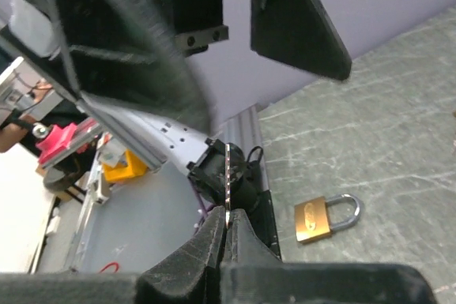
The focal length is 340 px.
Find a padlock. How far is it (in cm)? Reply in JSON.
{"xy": [315, 227], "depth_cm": 50.1}
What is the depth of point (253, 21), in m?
0.213
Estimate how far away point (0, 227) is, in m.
2.482
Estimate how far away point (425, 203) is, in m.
0.449
